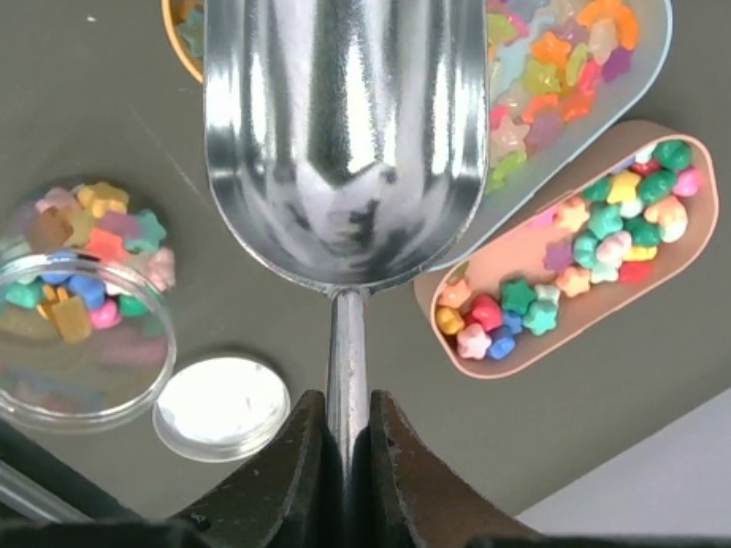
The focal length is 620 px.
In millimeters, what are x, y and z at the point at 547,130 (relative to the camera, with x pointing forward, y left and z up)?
(346, -100, 78)

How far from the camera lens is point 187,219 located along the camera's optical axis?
0.342 m

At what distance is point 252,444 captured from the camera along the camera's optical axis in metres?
0.421

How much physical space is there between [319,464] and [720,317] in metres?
0.500

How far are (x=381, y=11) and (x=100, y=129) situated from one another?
0.233 meters

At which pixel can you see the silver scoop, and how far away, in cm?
(336, 91), 11.9 cm

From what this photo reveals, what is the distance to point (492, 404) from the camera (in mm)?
477

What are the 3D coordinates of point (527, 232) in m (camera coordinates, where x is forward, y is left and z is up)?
(0.398, -0.103, 0.026)

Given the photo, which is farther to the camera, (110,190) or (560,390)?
(560,390)

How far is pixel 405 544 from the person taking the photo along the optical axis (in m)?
0.064

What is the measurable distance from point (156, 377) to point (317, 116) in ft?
0.646

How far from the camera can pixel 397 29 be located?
12.0 cm

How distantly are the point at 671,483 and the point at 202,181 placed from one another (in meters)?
0.504

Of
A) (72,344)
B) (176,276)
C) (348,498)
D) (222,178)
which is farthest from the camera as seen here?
(176,276)

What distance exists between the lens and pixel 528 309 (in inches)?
16.09

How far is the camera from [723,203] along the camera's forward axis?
1.448 ft

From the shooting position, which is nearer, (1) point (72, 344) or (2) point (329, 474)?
(2) point (329, 474)

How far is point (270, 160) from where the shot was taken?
0.121m
